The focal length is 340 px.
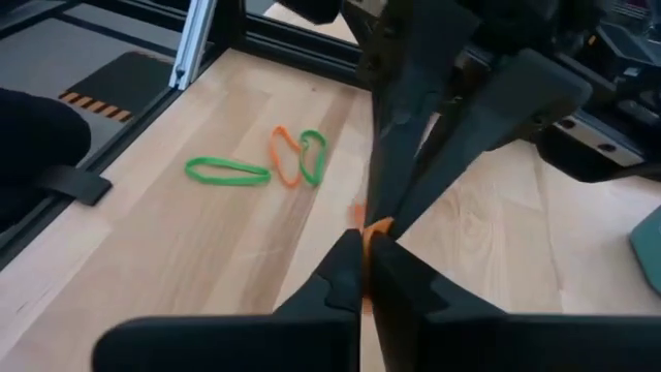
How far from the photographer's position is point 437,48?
0.111 metres

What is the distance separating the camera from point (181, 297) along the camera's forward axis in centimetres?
23.8

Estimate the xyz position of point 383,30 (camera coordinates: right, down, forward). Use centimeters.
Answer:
(1.9, -5.8, 12.4)

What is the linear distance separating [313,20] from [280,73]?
28.5 cm

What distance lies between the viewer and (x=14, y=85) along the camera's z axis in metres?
1.449

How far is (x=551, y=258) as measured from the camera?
320 millimetres

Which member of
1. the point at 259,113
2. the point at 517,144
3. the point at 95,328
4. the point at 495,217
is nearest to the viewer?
the point at 95,328

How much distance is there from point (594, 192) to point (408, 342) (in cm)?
44.6

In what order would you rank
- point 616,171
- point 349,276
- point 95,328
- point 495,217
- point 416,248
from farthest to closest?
1. point 495,217
2. point 416,248
3. point 95,328
4. point 616,171
5. point 349,276

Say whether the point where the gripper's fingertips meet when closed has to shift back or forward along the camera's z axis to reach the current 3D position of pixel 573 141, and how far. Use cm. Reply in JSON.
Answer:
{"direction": "forward", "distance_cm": 5.1}

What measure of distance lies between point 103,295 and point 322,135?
245mm

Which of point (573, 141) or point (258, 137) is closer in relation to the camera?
point (573, 141)

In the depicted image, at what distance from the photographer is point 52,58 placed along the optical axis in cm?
160.2

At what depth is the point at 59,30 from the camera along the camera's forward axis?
175.6 centimetres

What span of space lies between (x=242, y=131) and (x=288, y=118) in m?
0.057

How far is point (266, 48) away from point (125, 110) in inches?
52.11

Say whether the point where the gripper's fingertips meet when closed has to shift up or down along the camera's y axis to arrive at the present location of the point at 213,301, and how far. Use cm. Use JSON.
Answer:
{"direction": "down", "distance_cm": 6.3}

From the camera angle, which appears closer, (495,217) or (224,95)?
(495,217)

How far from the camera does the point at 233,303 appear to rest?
24.1 cm

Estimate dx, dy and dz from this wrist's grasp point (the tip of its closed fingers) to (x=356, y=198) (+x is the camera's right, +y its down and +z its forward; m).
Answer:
(0.014, -0.007, 0.215)

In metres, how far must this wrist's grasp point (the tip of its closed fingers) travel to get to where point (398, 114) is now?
0.045

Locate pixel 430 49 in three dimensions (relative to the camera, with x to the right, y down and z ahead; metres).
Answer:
(0.033, -0.046, 0.111)

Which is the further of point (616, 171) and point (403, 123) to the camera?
point (616, 171)

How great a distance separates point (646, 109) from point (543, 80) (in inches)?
2.00

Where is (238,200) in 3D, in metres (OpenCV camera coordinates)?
(-0.083, 0.012, 0.298)

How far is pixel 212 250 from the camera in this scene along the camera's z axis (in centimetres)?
26.4

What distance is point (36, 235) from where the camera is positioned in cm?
24.7
